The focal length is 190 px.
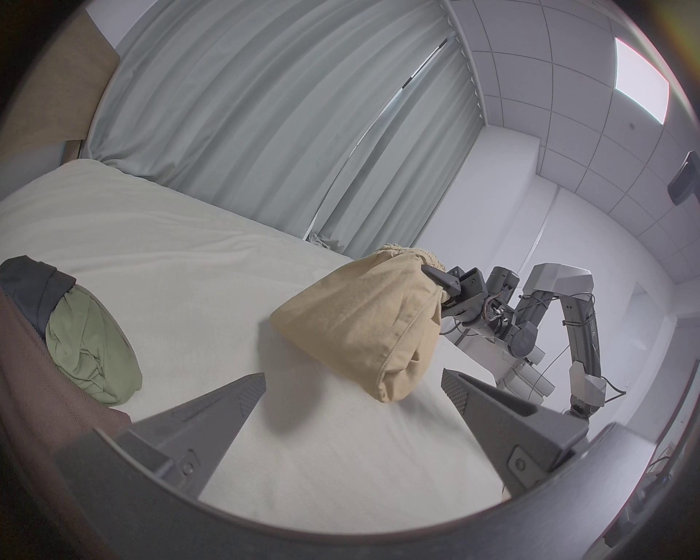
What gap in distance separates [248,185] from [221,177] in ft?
0.521

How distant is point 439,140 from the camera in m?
1.487

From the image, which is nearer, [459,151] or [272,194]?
[272,194]

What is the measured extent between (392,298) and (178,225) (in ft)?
2.063

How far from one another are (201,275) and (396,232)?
1834 mm

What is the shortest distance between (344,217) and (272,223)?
0.547 m

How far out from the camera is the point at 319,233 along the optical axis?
1.431 m

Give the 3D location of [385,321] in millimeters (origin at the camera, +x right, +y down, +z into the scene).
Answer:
(34, 39, 175)

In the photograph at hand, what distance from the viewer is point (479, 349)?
2116 millimetres

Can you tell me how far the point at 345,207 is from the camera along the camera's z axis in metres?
1.378

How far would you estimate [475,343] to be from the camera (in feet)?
7.060

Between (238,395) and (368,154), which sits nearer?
(238,395)

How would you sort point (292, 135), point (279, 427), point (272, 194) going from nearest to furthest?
point (279, 427), point (292, 135), point (272, 194)

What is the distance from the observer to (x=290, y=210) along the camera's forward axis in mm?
1162

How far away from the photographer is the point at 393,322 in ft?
0.567

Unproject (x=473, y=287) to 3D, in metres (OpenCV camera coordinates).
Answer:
(0.186, 0.011, 0.254)

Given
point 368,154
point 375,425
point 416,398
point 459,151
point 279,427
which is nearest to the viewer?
point 279,427

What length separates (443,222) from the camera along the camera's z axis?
2.061 metres

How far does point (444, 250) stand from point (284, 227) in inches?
69.74

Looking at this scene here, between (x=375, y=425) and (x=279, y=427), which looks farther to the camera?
(x=375, y=425)

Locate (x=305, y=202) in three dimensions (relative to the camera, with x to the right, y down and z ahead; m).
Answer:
(-0.296, -0.516, 1.186)

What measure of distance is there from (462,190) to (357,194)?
1510 millimetres

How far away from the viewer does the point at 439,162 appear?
167.2 cm
